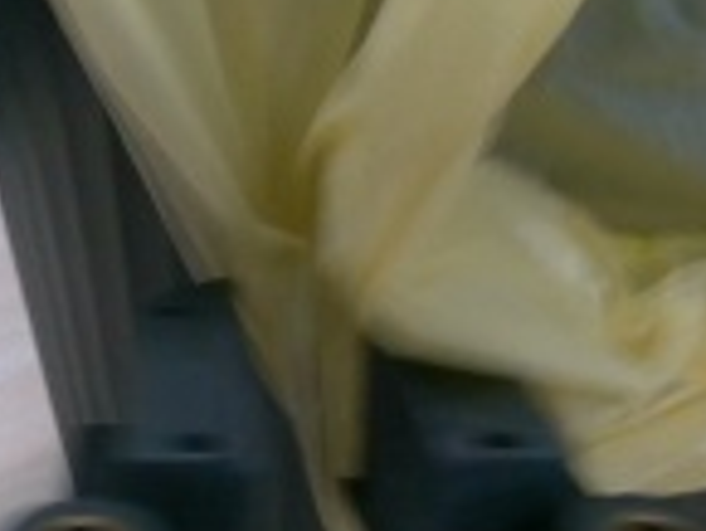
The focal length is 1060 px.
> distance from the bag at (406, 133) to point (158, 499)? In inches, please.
Roughly 1.4 in.
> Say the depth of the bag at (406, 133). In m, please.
It's about 0.087 m away.
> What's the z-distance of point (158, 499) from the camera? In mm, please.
Its depth is about 74 mm.
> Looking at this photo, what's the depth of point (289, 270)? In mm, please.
Roughly 99 mm from the viewpoint.
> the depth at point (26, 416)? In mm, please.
About 352 mm.
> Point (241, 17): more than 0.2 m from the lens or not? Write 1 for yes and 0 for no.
0
